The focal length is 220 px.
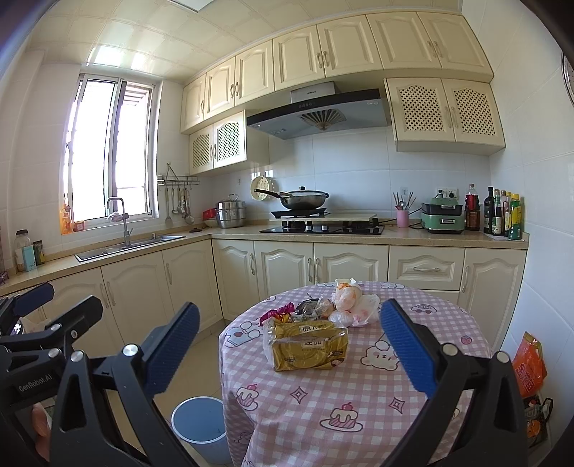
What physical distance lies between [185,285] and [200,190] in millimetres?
1124

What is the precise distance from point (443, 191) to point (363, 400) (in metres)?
1.524

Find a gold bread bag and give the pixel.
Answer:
[309,347]

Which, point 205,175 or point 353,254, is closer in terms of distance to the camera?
point 353,254

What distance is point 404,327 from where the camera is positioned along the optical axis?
8.6cm

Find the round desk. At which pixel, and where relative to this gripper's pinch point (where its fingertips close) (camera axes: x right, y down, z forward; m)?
[448,323], offset (0.352, 0.148, 0.240)

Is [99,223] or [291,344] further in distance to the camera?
[99,223]

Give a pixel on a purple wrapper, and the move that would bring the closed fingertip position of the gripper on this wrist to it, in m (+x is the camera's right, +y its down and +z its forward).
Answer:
(278, 311), offset (-0.024, 0.121, 0.342)

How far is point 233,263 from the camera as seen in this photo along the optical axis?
1.512 m

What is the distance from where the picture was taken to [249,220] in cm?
208.0

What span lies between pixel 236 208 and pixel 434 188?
5.242 feet

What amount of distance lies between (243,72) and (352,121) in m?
0.958

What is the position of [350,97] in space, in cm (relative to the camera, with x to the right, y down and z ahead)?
(33.9, -78.6, 100.1)

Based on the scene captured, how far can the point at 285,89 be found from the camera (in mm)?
1255

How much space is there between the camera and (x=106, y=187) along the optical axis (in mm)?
1305

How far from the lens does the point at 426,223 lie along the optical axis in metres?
1.053

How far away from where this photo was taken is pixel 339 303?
43.8cm

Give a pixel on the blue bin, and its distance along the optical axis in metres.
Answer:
(199, 420), 0.646 metres

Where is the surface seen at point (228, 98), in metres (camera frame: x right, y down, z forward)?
(-0.488, -1.147, 1.472)

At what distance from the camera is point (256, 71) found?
1311mm

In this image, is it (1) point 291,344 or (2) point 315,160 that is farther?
(2) point 315,160
